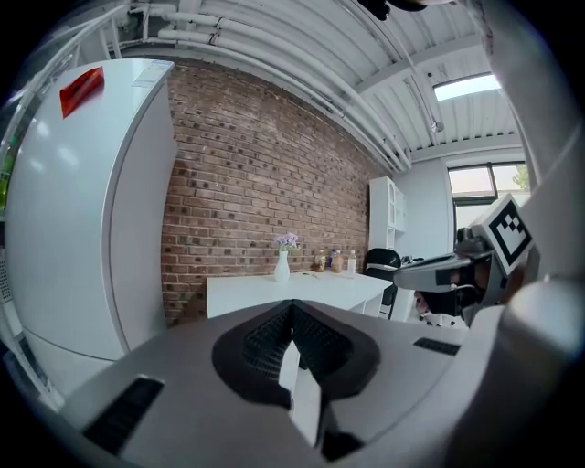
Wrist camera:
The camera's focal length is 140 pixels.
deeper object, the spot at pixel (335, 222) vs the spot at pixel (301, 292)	the spot at pixel (335, 222)
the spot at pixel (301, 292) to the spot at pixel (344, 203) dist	115.2 centimetres
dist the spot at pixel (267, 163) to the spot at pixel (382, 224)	152.8 centimetres
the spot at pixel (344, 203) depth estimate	150.6 centimetres
